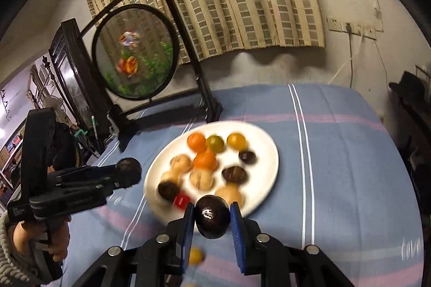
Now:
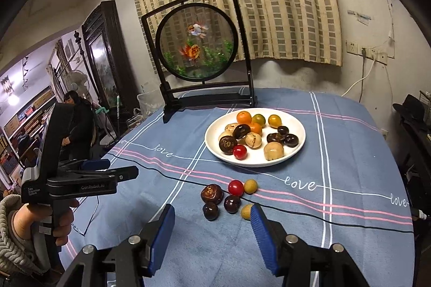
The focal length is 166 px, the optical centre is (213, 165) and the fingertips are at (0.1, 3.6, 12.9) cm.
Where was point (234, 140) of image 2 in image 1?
[174, 187]
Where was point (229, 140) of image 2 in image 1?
[168, 187]
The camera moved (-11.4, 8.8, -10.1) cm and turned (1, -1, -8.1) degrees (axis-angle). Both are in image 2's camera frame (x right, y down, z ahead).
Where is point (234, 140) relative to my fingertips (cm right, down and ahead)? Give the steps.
Match in image 1: (174, 187)
Lens distortion: small
Without the rotation = (174, 187) rotated by (-1, 1, 8.1) degrees = (174, 184)
Parallax in x = 174 − 234 = -60 px
Pixels from centre = 174 − 213 = -39 px
Depth = (focal length × move right − pixels from centre × move ahead) / parallax = (166 × (-11.4) − (-39) × (-10.1)) / (-60) = (-1892.4 − 393.9) / (-60) = -2286.3 / (-60) = 38.1 cm
Right of the camera = (x − centre x) × depth / focal length = (234 − 213) × 38.1 / 166 = 4.8 cm
Down from the camera = (y − centre y) × depth / focal length = (140 − 165) × 38.1 / 166 = -5.7 cm
Offset = (right, down, depth) − fingertips = (4.8, -5.7, 38.1) − (0.1, 3.6, 12.9) = (4.7, -9.3, 25.2) cm
Is that point where the fingertips would close? no
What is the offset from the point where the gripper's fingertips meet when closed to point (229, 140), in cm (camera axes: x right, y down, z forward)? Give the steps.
Match in image 1: (168, 187)
Lens distortion: small
Without the rotation = (168, 187) rotated by (-1, 1, 8.1) degrees = (168, 183)
Parallax in x = 168 − 229 = -61 px
Pixels from centre = 168 − 213 = -45 px
Depth = (focal length × move right − pixels from centre × move ahead) / parallax = (166 × (-11.4) − (-45) × (-10.1)) / (-61) = (-1892.4 − 454.5) / (-61) = -2346.9 / (-61) = 38.5 cm
Right of the camera = (x − centre x) × depth / focal length = (229 − 213) × 38.5 / 166 = 3.7 cm
Down from the camera = (y − centre y) × depth / focal length = (140 − 165) × 38.5 / 166 = -5.8 cm
Offset = (right, down, depth) − fingertips = (3.7, -5.8, 38.5) − (0.1, 3.6, 12.9) = (3.6, -9.4, 25.6) cm
Is that point where the fingertips would close? no
